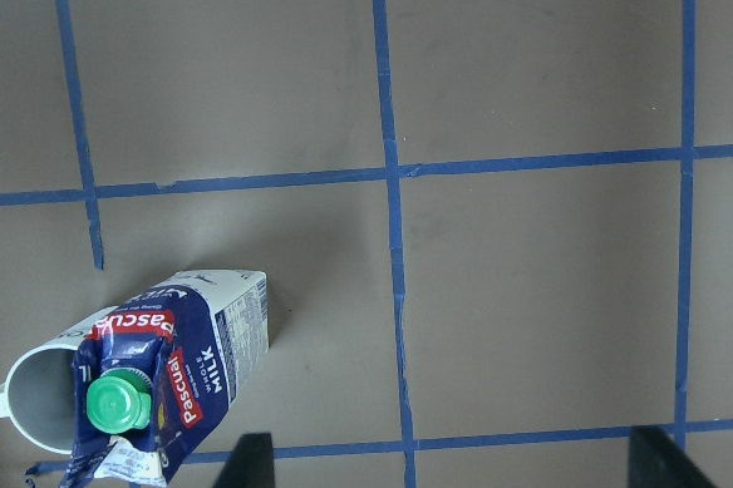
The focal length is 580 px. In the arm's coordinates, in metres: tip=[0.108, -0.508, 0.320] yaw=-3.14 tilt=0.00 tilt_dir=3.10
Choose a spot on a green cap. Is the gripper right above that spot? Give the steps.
Green cap: pixel (118, 398)
Spot straight below the gripper: (419, 259)
Gap right in the image ≈ -0.157 m
Gap up in the image ≈ -0.038 m
Image right, in the arm's axes = (cos(yaw), sin(yaw)) = (cos(-3.14), sin(-3.14)) = (-1.000, -0.002)
Image up, in the arm's axes = (-sin(yaw), cos(yaw)) = (0.002, -1.000)
Move = gap right * image right + gap up * image up = -0.157 * (-1.000, -0.002) + (-0.038) * (0.002, -1.000) = (0.157, 0.038) m
Target = tip + move = (0.108, -0.508) + (0.157, 0.038) = (0.265, -0.470) m
Length of the move = sqrt(0.157^2 + 0.038^2) = 0.162 m
Lined up (within 0.02 m)? 0.162 >= 0.02, so no
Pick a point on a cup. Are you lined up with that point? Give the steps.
Cup: pixel (38, 400)
Spot straight below the gripper: (419, 259)
Gap right in the image ≈ -0.279 m
Gap up in the image ≈ -0.088 m
Image right, in the arm's axes = (cos(yaw), sin(yaw)) = (cos(-3.14), sin(-3.14)) = (-1.000, -0.002)
Image up, in the arm's axes = (-sin(yaw), cos(yaw)) = (0.002, -1.000)
Move = gap right * image right + gap up * image up = -0.279 * (-1.000, -0.002) + (-0.088) * (0.002, -1.000) = (0.279, 0.089) m
Target = tip + move = (0.108, -0.508) + (0.279, 0.089) = (0.387, -0.419) m
Length of the move = sqrt(0.279^2 + 0.089^2) = 0.293 m
Lined up (within 0.02 m)? 0.293 >= 0.02, so no
